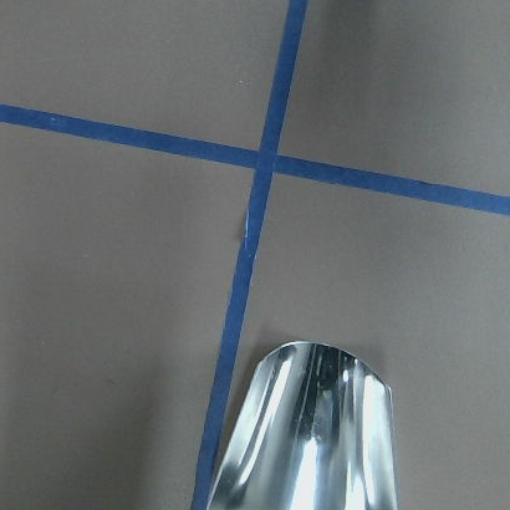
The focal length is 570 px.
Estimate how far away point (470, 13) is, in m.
0.32
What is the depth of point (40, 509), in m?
0.33
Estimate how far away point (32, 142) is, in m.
0.33
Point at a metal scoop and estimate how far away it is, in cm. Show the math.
Location: (305, 483)
Edge pixels: (227, 449), (392, 449)
Apparent size = 392 - 227 = 165 px
Real size ≈ 8.8 cm
Depth = focal length · real size / apparent size = 570 · 8.8 / 165 = 30.4 cm
